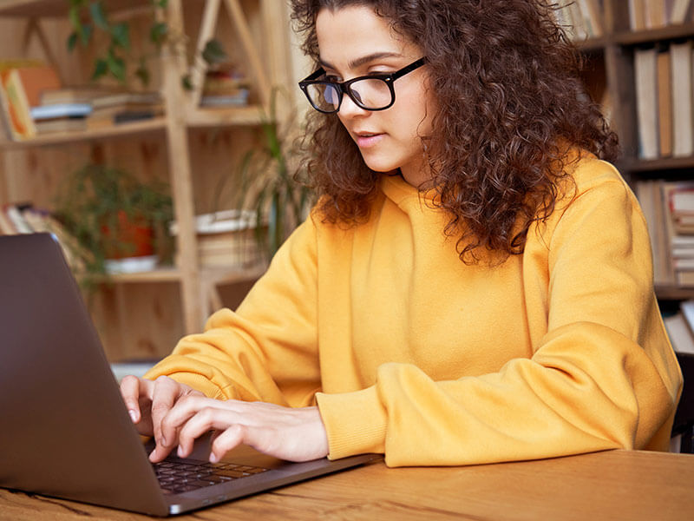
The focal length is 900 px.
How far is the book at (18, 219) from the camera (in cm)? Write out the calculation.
Endpoints: (9, 205), (25, 233)
Physical span ≈ 11.1 cm
Apparent span = √((25 - 9)² + (233 - 205)²) = 32 px
Depth = focal length · physical span / apparent span = 900 · 11.1 / 32 = 312.2 cm
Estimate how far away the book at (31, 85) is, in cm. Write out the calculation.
Endpoints: (3, 84), (61, 84)
Physical span ≈ 20.1 cm
Apparent span = 61 - 3 = 58 px
Depth = focal length · physical span / apparent span = 900 · 20.1 / 58 = 311.9 cm
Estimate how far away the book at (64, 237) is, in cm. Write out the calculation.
Endpoints: (26, 209), (86, 272)
Physical span ≈ 29.1 cm
Apparent span = √((86 - 26)² + (272 - 209)²) = 87 px
Depth = focal length · physical span / apparent span = 900 · 29.1 / 87 = 301.0 cm
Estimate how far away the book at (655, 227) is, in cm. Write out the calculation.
Endpoints: (649, 181), (660, 285)
Physical span ≈ 28.9 cm
Apparent span = √((660 - 649)² + (285 - 181)²) = 105 px
Depth = focal length · physical span / apparent span = 900 · 28.9 / 105 = 247.7 cm
